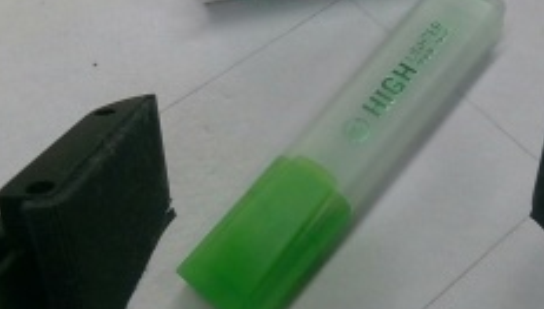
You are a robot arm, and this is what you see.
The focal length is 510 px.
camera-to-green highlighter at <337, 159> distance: 13 cm
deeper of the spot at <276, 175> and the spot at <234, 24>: The spot at <234, 24>
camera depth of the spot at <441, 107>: 15 cm
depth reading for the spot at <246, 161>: 15 cm
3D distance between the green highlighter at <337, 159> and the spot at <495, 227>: 5 cm
